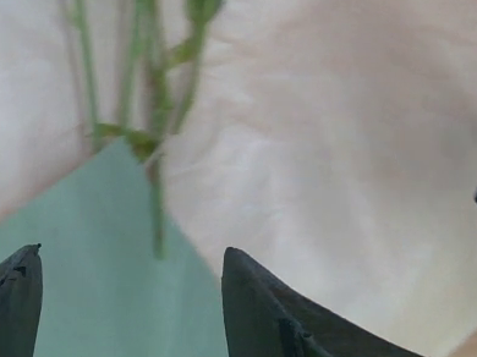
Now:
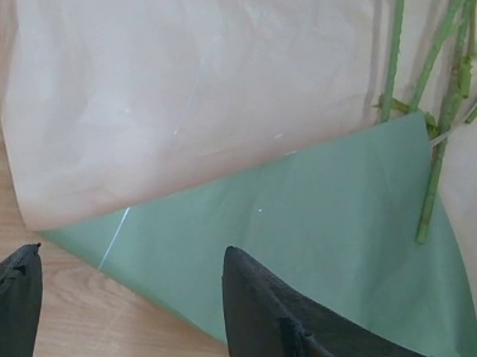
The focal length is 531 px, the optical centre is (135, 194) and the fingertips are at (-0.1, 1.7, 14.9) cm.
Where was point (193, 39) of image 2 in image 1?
out of view
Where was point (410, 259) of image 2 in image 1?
[157, 276]
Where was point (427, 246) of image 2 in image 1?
[167, 260]
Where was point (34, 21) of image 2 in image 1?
out of view
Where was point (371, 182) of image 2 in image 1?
[101, 215]
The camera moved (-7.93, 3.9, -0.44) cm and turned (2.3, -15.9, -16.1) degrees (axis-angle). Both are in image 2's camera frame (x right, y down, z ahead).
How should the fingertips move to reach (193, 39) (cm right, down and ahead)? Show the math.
Match in image 1: out of view, so can't triangulate
Estimated depth ≈ 34.6 cm
Right of the camera = (x − centre x) × depth ÷ focal length = (193 − 135) × 34.6 ÷ 531 = 3.8 cm
Down from the camera = (y − centre y) × depth ÷ focal length = (39 − 194) × 34.6 ÷ 531 = -10.1 cm
From the fingertips = (right, down, depth) − fingertips = (3.8, -10.1, 34.6) − (-0.1, 1.7, 14.9) = (3.9, -11.8, 19.7) cm
Between the fingers? no
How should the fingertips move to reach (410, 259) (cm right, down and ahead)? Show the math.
Match in image 1: (157, 276)
Lens distortion: small
With the camera's turn undone = (157, 276) rotated by (-2.3, 15.9, 16.1) degrees = (280, 327)
Shift in x = 280 − 410 = -130 px
Pixels from centre = 280 − 135 = 145 px
Depth = (focal length × move right − pixels from centre × move ahead) ÷ shift = (531 × (-7.93) − 145 × (-0.44)) ÷ (-130) = (-4210.83 − (-63.8)) ÷ (-130) = -4147.03 ÷ (-130) = 31.9 cm
Right of the camera ≈ 16.7 cm
Down from the camera ≈ 3.9 cm
From the fingertips = (right, down, depth) − fingertips = (16.7, 3.9, 31.9) − (-0.1, 1.7, 14.9) = (16.8, 2.2, 17.0) cm
Between the fingers? no
